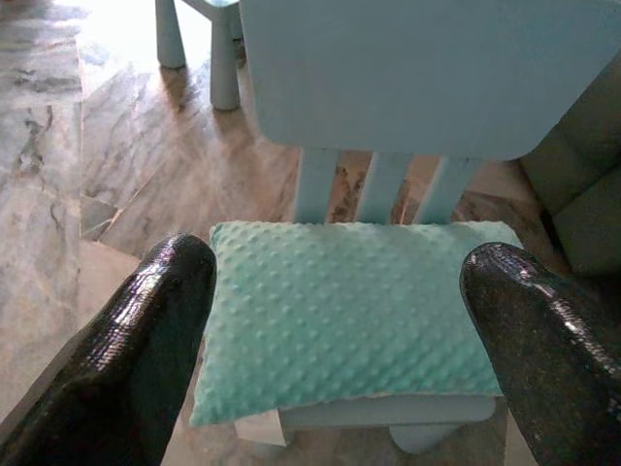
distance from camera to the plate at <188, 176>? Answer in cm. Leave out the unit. not in frame
Range to the pillow at <349, 316>? Answer in cm. Leave out the unit. 43.6
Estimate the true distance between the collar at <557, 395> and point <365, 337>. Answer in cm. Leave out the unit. not in view
